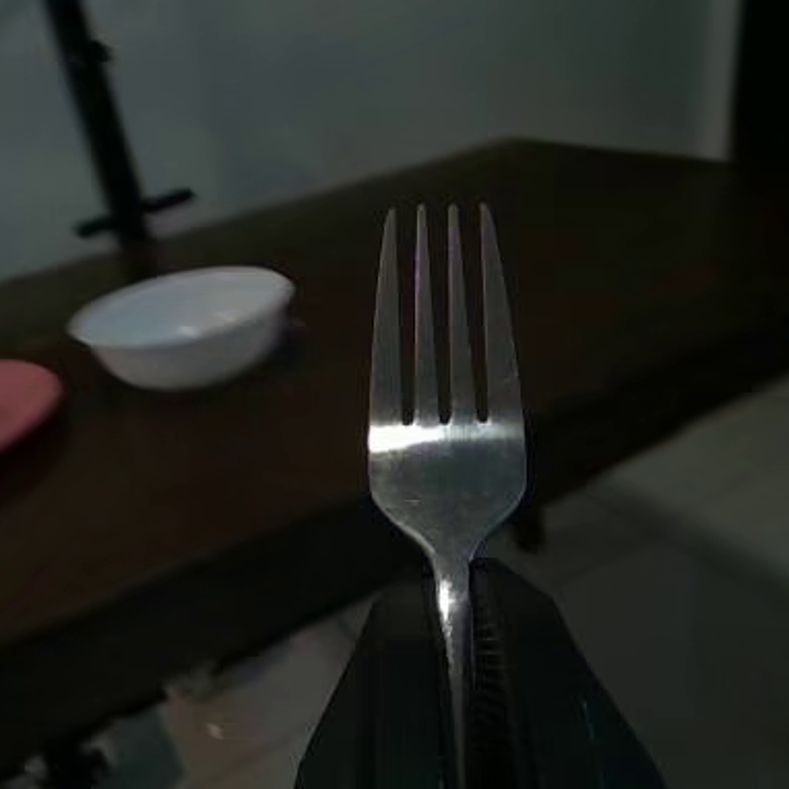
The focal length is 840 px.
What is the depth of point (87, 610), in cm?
35.3
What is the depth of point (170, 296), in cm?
60.7
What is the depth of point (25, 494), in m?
0.455
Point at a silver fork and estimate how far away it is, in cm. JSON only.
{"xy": [445, 480], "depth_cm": 11.3}
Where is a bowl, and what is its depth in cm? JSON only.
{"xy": [201, 345], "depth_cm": 51.3}
